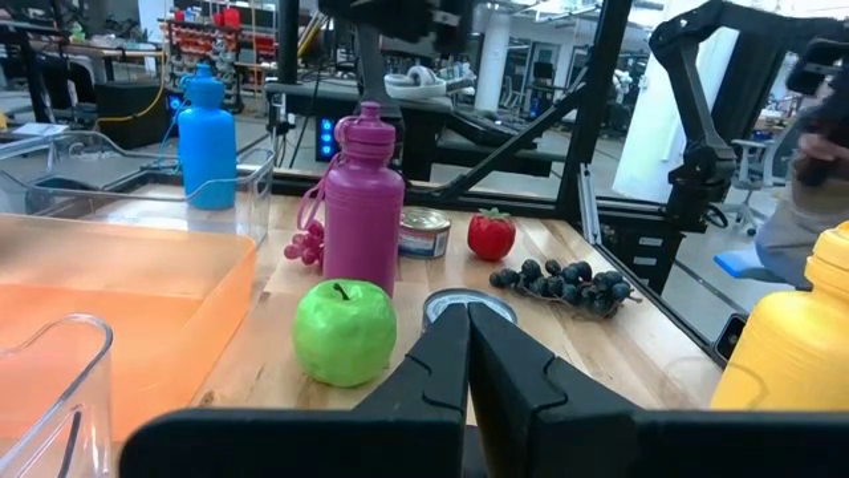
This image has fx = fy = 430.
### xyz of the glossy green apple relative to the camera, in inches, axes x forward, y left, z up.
(11.7, 2.3, -2.4)

